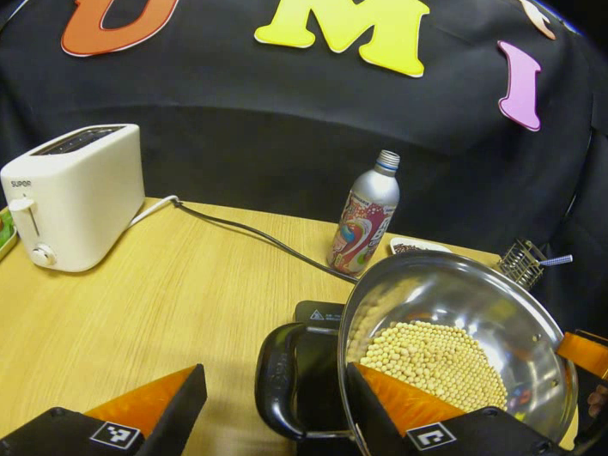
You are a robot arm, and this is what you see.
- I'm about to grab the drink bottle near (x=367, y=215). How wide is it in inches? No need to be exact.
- That'd be about 2 inches.
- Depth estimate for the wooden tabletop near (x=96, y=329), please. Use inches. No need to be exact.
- It's 9 inches away.
